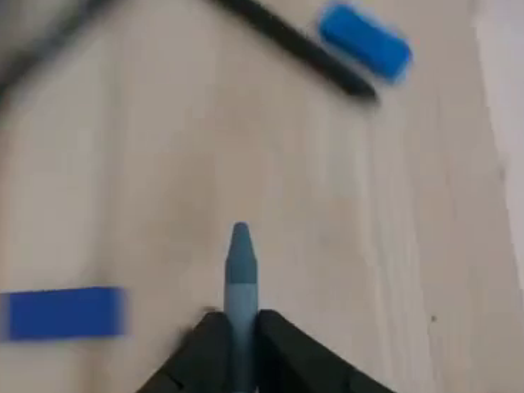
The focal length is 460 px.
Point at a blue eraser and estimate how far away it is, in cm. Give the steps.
Position in the image: (352, 33)
Opposite edges: (353, 58), (375, 23)
Span in pixels = sqrt((375 - 353)^2 + (58 - 23)^2) = 41 px
Actual span ≈ 2.1 cm
Distance from the camera = focal length * actual span / span in pixels = 460 * 2.1 / 41 = 23.6 cm
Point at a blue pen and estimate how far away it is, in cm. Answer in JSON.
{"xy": [241, 271], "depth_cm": 10.7}
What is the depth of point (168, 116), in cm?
21.4
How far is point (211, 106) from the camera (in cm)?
21.7
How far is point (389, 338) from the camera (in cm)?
19.5
